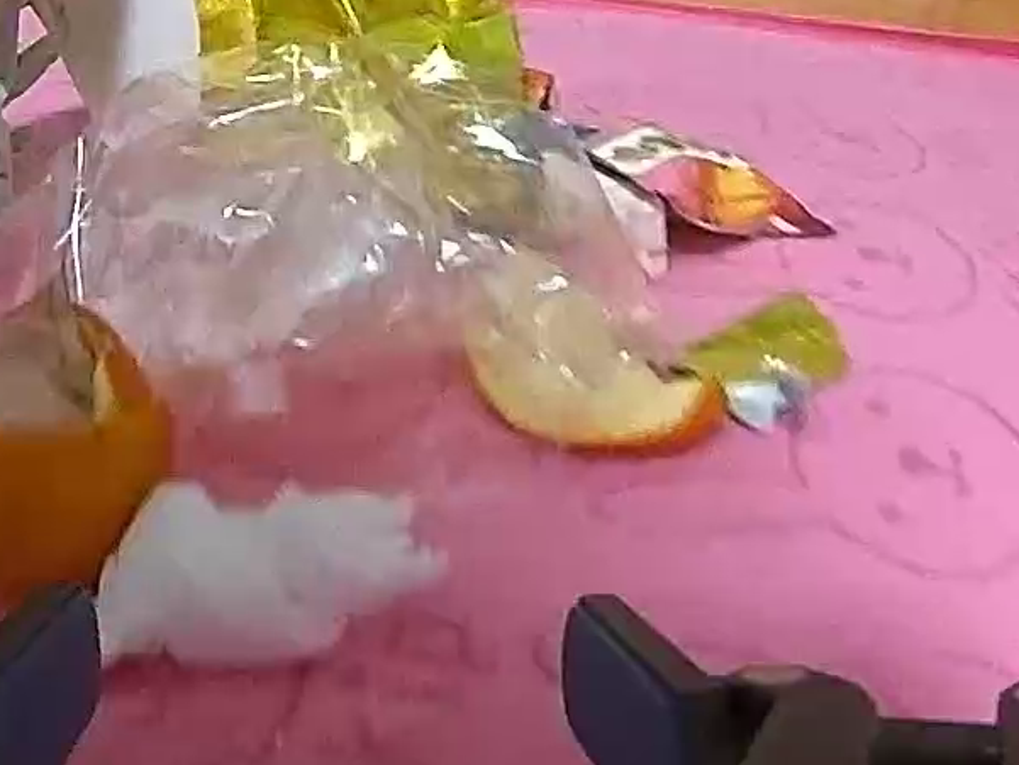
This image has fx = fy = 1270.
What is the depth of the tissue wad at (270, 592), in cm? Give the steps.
Physical size ≈ 2.8 cm
Opposite edges: (268, 665), (273, 496)
Size in pixels = √((273 − 268)² + (665 − 496)²) = 169 px
Distance = focal length × physical size / size in pixels = 1270 × 2.8 / 169 = 21.0 cm
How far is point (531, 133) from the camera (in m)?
0.268
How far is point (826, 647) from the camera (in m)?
0.202
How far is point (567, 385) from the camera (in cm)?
25.3
